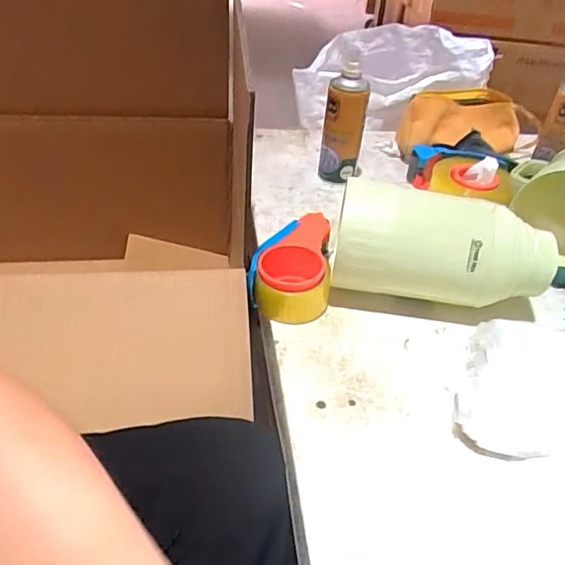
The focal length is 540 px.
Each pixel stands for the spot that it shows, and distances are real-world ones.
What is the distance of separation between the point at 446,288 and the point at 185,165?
1.999 feet

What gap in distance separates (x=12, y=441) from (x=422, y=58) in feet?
3.794

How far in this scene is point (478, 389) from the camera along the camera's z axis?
1.643ft

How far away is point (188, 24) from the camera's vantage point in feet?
2.766

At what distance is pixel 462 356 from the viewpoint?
0.595m

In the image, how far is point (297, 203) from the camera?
2.771ft

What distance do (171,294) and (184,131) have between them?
0.459m

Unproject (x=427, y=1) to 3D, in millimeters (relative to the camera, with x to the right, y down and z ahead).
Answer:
(563, -1088, 2076)

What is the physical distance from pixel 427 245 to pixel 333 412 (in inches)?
8.42

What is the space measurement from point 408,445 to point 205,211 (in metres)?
0.712

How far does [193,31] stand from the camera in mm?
835

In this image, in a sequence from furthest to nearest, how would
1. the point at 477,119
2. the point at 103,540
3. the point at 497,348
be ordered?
the point at 477,119 > the point at 497,348 > the point at 103,540

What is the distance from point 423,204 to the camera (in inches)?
24.24

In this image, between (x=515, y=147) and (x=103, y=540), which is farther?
(x=515, y=147)

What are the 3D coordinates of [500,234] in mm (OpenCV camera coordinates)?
(242, -53, 595)

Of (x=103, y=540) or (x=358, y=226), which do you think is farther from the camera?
(x=358, y=226)

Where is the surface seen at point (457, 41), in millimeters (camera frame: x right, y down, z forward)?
(374, -516, 1144)

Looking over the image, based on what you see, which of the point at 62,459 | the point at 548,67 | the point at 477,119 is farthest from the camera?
the point at 548,67

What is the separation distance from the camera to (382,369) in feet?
1.878

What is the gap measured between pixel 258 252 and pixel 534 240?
31.0 centimetres

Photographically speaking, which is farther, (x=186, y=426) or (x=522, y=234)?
(x=522, y=234)

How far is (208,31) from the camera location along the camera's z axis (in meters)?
0.832

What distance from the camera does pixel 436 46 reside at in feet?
3.732
